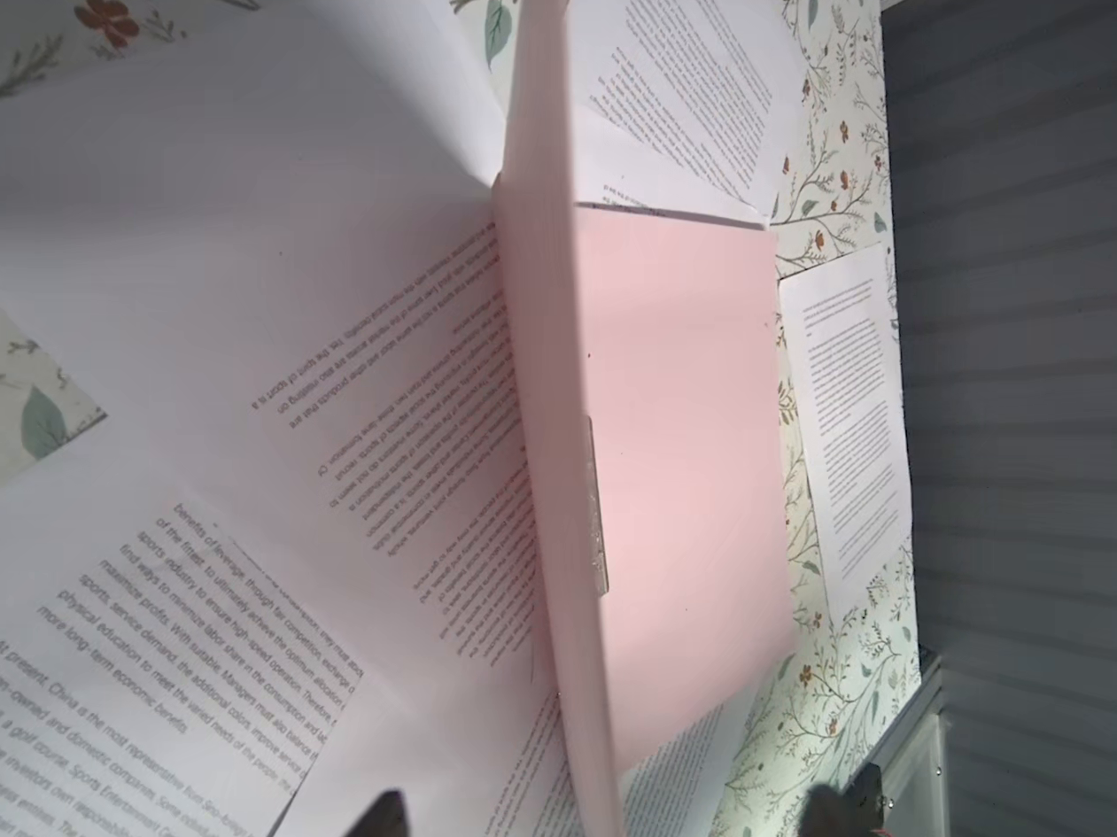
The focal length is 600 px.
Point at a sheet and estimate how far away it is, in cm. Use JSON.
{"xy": [834, 299], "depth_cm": 53.6}
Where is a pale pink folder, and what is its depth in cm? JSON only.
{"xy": [639, 299], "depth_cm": 36.2}
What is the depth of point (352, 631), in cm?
24.9
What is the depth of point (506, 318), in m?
0.30
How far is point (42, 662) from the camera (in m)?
0.18
